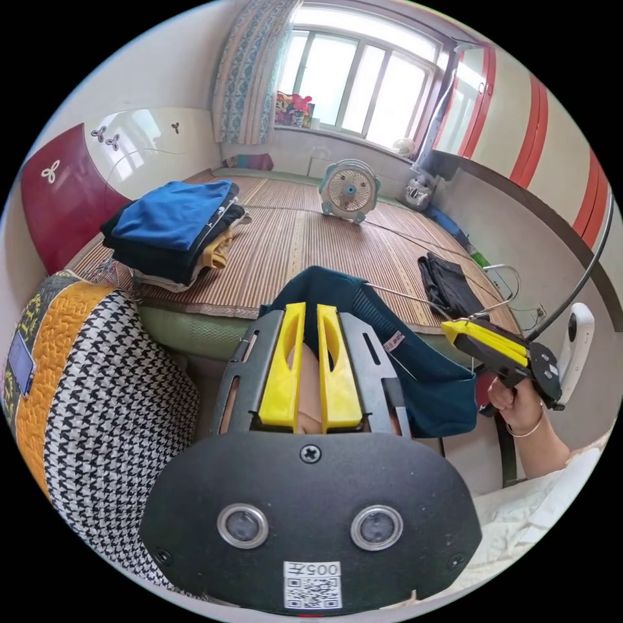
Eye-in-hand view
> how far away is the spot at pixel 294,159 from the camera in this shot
Approx. 4.6 feet.
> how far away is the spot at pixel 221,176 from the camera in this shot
Approx. 4.0 feet.
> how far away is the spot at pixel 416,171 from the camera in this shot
Approx. 4.2 feet.
